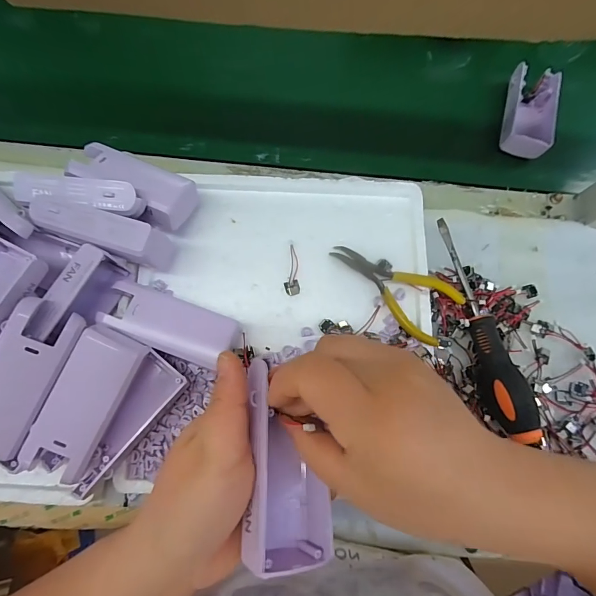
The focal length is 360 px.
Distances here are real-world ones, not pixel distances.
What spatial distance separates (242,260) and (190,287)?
0.052 metres

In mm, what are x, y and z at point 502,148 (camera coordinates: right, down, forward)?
(222, -163, 410)

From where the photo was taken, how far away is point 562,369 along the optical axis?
334 mm

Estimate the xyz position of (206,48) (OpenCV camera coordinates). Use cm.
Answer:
(-10.6, -28.7, 42.1)

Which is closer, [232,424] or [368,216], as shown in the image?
[232,424]

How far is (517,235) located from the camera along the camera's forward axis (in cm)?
37.2

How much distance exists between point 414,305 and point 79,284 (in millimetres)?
274

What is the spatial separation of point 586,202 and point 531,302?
0.410 ft

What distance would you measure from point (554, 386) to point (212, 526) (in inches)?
12.36

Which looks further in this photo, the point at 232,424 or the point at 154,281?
the point at 154,281

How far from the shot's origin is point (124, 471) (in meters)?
0.265

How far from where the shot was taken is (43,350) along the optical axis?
24.0 centimetres

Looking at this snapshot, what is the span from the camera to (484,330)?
0.316 meters

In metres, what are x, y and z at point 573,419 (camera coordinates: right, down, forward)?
(0.237, 0.105, 0.321)

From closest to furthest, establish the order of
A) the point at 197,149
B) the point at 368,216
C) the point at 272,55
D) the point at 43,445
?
the point at 43,445 < the point at 368,216 < the point at 197,149 < the point at 272,55

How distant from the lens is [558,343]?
0.339 metres

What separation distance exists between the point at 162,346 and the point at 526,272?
13.47 inches

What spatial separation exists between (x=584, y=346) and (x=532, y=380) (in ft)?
0.200

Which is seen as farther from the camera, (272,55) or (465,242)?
(272,55)

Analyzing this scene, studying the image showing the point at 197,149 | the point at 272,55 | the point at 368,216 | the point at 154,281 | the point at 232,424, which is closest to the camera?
the point at 232,424

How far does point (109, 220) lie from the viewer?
0.904ft

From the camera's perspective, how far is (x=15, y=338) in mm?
231

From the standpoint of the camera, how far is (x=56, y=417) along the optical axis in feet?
0.777
